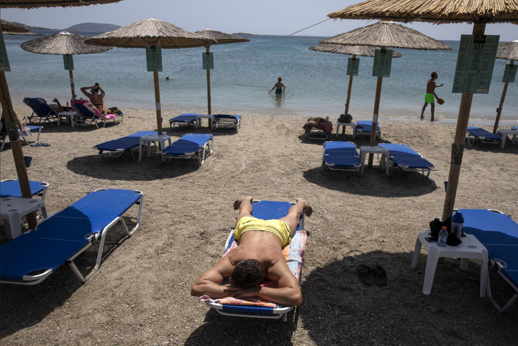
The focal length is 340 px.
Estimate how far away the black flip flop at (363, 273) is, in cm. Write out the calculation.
Edge pixels: (364, 264), (364, 284)
Physical span ≈ 19.9 cm
Apparent span = 284 - 264 = 20 px
Depth = focal length * physical span / apparent span = 340 * 19.9 / 20 = 338.3 cm
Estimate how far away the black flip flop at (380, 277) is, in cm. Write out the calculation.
Edge pixels: (377, 264), (381, 286)
Physical span ≈ 22.0 cm
Apparent span = sqrt((381 - 377)^2 + (286 - 264)^2) = 22 px
Depth = focal length * physical span / apparent span = 340 * 22.0 / 22 = 340.0 cm
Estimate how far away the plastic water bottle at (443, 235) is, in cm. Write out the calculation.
Edge pixels: (444, 225), (441, 247)
Physical span ≈ 19.0 cm
Apparent span = sqrt((444 - 441)^2 + (247 - 225)^2) = 22 px
Depth = focal length * physical span / apparent span = 340 * 19.0 / 22 = 293.6 cm
